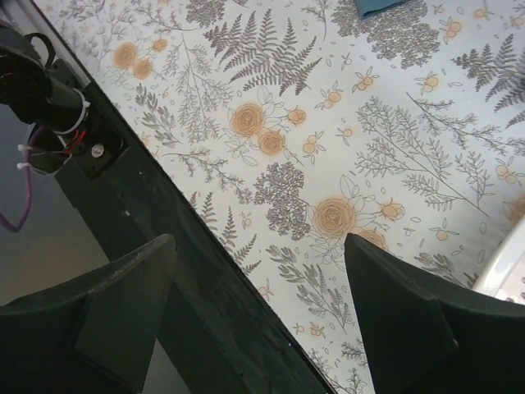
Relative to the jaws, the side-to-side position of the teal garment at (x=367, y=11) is 11 cm right.
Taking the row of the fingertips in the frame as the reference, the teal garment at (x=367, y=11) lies above it.
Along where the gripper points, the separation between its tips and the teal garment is 29 cm.
